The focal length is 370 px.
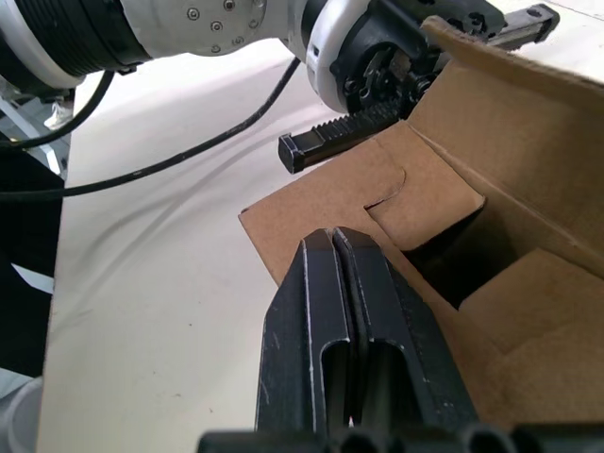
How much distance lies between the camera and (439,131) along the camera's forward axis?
11.5cm

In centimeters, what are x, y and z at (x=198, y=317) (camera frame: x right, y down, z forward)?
(-5.1, 4.4, 18.1)

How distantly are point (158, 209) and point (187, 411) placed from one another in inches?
4.98

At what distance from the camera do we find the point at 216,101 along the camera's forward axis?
0.289 meters

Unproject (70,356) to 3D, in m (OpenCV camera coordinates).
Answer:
(-0.119, 0.066, 0.189)

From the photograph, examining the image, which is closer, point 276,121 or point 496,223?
point 496,223

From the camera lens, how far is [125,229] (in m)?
0.232

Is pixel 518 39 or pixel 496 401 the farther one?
pixel 518 39

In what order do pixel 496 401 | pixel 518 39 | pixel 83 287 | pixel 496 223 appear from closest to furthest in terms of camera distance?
pixel 496 401 < pixel 496 223 < pixel 518 39 < pixel 83 287

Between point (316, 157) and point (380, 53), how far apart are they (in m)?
0.044

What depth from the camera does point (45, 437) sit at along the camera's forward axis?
0.546 feet

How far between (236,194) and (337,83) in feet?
0.335

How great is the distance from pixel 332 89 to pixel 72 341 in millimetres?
183

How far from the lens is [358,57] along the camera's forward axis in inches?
5.34

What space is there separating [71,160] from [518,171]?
31.4 centimetres

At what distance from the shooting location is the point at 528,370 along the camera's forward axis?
3.01 inches

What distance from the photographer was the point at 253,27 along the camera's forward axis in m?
0.166

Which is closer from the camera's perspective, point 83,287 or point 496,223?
point 496,223

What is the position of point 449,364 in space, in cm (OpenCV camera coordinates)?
(2.4, 2.3, 6.0)

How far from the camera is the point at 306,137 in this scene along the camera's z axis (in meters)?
0.129

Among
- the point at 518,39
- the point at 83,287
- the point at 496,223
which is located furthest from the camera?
the point at 83,287

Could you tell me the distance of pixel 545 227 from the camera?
0.091 meters

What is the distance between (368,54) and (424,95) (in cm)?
2.9
